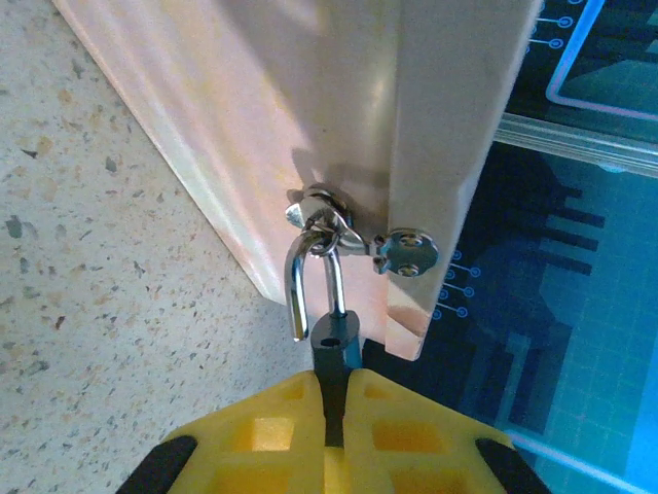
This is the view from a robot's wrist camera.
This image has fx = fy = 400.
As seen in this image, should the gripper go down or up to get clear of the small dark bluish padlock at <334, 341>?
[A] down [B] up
A
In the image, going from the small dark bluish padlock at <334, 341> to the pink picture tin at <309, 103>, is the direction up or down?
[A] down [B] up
B
